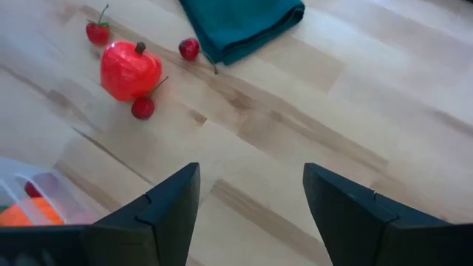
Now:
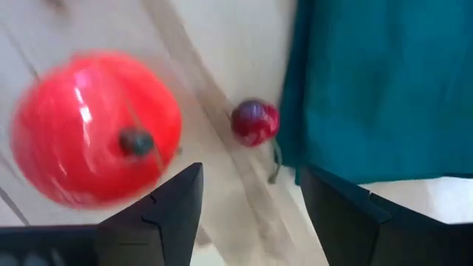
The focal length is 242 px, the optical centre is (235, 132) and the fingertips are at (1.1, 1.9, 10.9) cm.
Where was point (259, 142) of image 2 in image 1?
[196, 55]
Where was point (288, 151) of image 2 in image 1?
[211, 52]
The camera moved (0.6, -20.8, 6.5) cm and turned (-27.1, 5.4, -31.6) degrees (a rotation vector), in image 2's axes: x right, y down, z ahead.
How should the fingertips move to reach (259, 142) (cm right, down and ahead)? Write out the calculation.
Match in image 1: (196, 55)
Lens distortion: small
Without the rotation = (196, 55) rotated by (27.1, -5.4, 31.6) degrees = (258, -126)
Disparity in y = -126 − 142 = -268 px
Pixels from centre = -126 − 132 = -258 px
Depth = (focal length × move down − pixels from centre × move ahead) ÷ disparity = (242 × (-20.8) − (-258) × 6.5) ÷ (-268) = (-5033.6 − (-1677)) ÷ (-268) = -3356.6 ÷ (-268) = 12.5 cm
Right of the camera = (x − centre x) × depth ÷ focal length = (259 − 235) × 12.5 ÷ 242 = 1.2 cm
Down from the camera = (y − centre y) × depth ÷ focal length = (142 − 132) × 12.5 ÷ 242 = 0.5 cm
From the fingertips = (right, down, depth) − fingertips = (1.2, 0.5, 12.5) − (1.1, 1.9, 10.9) = (0.1, -1.4, 1.6) cm
Would the fingertips close on that exact spot? no
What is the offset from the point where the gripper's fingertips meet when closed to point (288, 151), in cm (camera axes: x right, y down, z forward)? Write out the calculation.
Match in image 1: (211, 52)
Lens distortion: small
Without the rotation = (211, 52) rotated by (27.1, -5.4, 31.6) degrees = (277, -116)
Disparity in y = -116 − 151 = -267 px
Pixels from centre = -116 − 132 = -248 px
Depth = (focal length × move down − pixels from centre × move ahead) ÷ disparity = (242 × (-20.8) − (-248) × 6.5) ÷ (-267) = (-5033.6 − (-1612)) ÷ (-267) = -3421.6 ÷ (-267) = 12.8 cm
Right of the camera = (x − centre x) × depth ÷ focal length = (288 − 235) × 12.8 ÷ 242 = 2.8 cm
Down from the camera = (y − centre y) × depth ÷ focal length = (151 − 132) × 12.8 ÷ 242 = 1.0 cm
From the fingertips = (right, down, depth) − fingertips = (2.8, 1.0, 12.8) − (1.1, 1.9, 10.9) = (1.7, -0.9, 1.9) cm
Would the fingertips close on that exact spot? no
